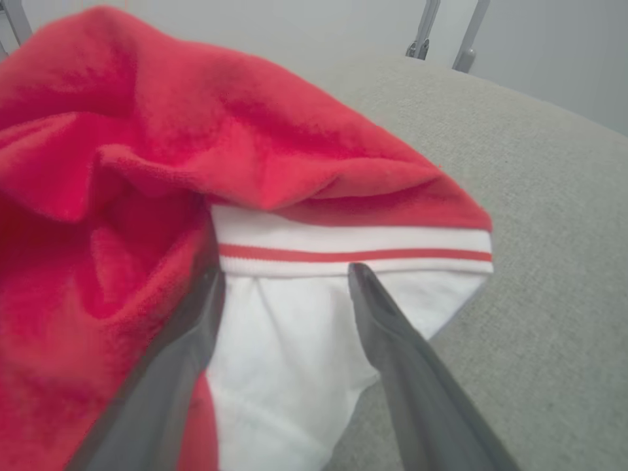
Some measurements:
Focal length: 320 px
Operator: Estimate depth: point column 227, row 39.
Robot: Around 0.599 m
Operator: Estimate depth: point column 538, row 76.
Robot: Around 0.799 m
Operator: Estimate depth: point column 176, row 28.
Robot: Around 0.520 m
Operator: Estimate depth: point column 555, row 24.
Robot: Around 0.697 m
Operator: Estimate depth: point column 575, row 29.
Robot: Around 0.713 m
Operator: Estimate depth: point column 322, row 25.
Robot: Around 0.712 m
